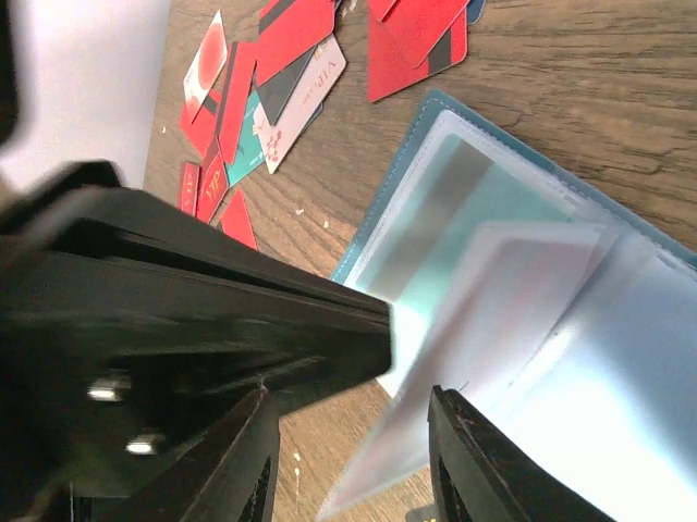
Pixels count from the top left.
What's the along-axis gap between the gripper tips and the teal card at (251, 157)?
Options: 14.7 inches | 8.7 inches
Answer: 8.7 inches
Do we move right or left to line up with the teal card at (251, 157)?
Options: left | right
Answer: left
